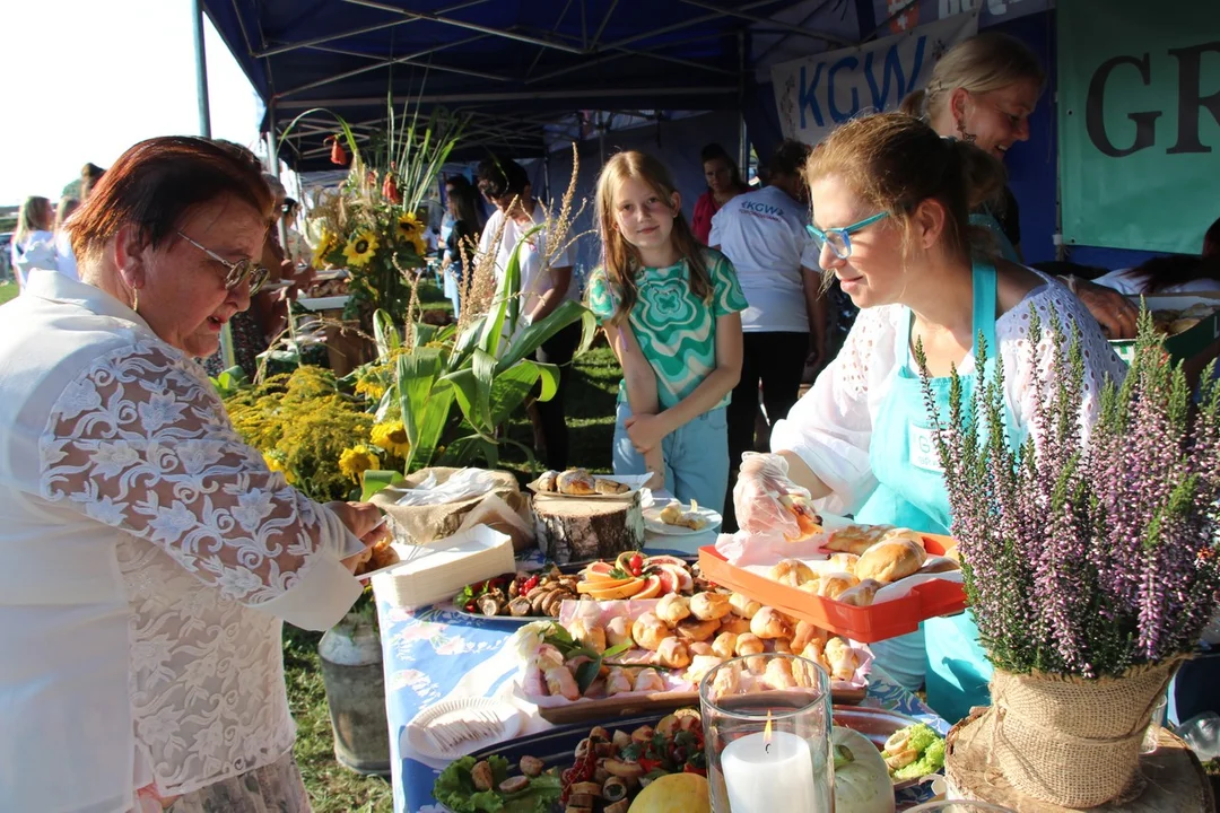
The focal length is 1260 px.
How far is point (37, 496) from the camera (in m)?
1.55
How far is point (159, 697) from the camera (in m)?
1.67
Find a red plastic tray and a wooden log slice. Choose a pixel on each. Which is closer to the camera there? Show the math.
Red plastic tray: at (841, 612), depth ~ 161.1 cm
Wooden log slice: at (589, 526), depth ~ 228.7 cm
Depths: 161.1 < 228.7
Closer to the camera: red plastic tray
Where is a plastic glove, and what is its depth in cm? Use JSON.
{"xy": [767, 497], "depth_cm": 191.1}
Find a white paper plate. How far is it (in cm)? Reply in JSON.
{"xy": [616, 478], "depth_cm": 250.8}
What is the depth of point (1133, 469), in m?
1.20
